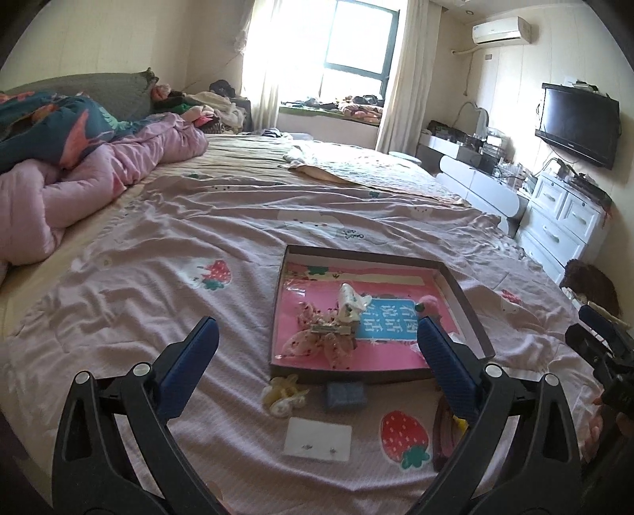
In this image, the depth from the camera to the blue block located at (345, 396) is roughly 21 centimetres.
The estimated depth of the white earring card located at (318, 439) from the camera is 18 centimetres.
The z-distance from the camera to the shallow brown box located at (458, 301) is 36 centimetres.
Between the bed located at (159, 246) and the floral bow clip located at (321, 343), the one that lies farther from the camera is the bed.
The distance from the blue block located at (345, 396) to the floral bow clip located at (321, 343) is 7 centimetres.
